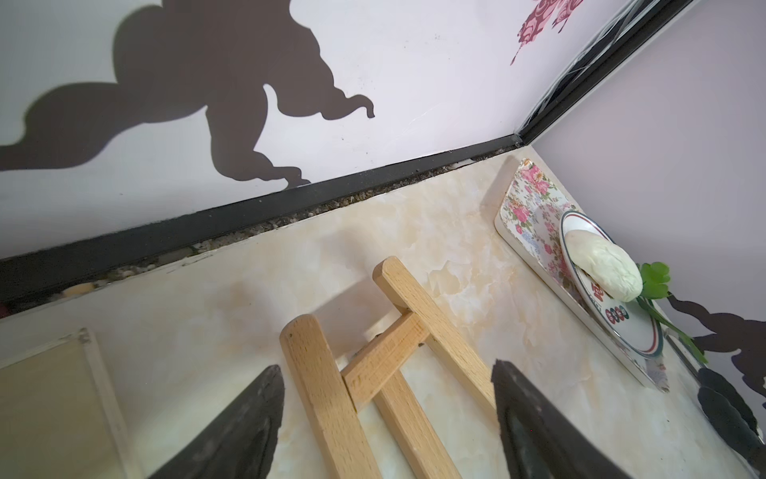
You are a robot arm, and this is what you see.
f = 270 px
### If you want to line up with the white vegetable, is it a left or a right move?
Right

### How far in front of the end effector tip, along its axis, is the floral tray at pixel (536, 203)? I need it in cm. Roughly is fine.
34 centimeters

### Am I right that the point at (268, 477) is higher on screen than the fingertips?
No

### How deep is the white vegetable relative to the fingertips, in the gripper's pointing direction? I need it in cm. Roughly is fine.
24 centimeters

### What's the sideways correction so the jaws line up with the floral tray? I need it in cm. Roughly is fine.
Right by 24 centimeters

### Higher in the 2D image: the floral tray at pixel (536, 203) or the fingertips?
The floral tray at pixel (536, 203)

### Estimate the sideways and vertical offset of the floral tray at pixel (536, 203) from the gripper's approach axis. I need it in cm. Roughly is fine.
Right by 24 centimeters / down by 7 centimeters

